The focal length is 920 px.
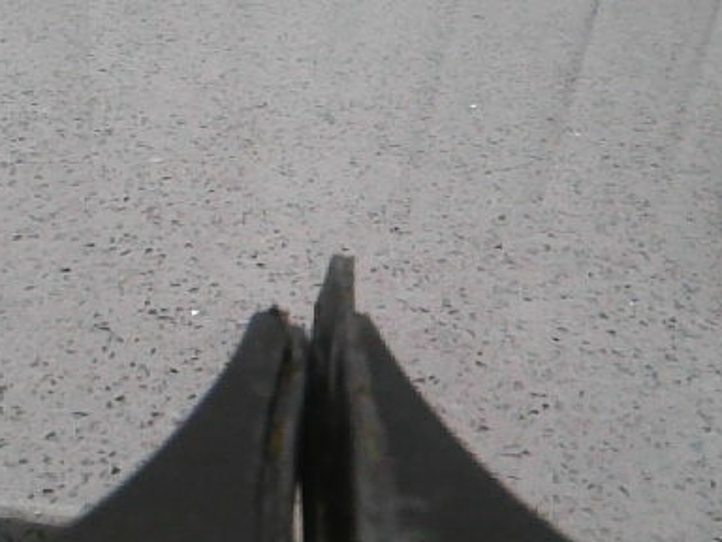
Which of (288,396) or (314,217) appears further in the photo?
(314,217)

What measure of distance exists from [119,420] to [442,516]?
14.8 cm

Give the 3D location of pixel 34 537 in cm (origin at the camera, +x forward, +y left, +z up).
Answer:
(18.7, 6.4, -5.2)

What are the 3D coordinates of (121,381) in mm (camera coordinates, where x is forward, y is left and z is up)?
(220, 57, -26)

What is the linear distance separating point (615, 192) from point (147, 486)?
0.293 meters

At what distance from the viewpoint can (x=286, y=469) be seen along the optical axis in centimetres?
9.4

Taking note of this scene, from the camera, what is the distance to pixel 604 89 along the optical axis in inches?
17.27

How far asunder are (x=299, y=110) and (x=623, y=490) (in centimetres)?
20.4

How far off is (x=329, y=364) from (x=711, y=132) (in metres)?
0.345

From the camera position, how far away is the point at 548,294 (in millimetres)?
281

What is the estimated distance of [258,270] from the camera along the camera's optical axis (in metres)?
0.267

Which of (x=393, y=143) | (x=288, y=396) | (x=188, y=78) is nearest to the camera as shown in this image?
(x=288, y=396)

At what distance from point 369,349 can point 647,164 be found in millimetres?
291

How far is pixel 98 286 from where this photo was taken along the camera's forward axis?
249 mm

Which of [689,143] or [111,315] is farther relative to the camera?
[689,143]

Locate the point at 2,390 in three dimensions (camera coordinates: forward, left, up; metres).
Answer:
(0.212, 0.082, -0.027)

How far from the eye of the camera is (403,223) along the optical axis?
0.303 metres

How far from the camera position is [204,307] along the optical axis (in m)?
0.249

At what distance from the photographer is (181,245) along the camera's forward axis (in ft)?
0.893

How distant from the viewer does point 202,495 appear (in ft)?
0.247

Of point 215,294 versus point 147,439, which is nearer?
point 147,439

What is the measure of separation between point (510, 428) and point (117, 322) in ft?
0.334

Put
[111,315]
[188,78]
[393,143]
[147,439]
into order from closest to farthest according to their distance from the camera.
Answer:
[147,439] → [111,315] → [393,143] → [188,78]
